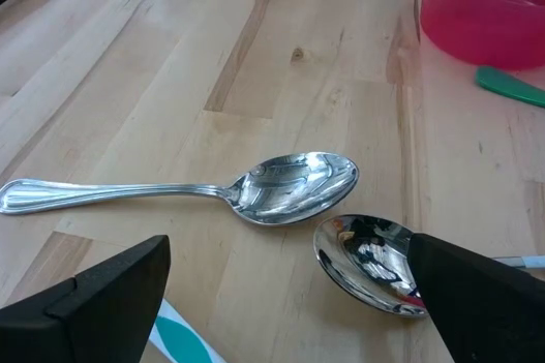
Prompt: Which vertical line of a 3x3 composition grid lies closer to the teal-handled spoon @ (x=494, y=79): right or left?
A. right B. left
Response: A

Prompt: If I drag the teal-handled spoon @ (x=494, y=79) straight away from the metal spoon @ (x=299, y=182), which way does it move in the image, left or right?
A. left B. right
Response: B

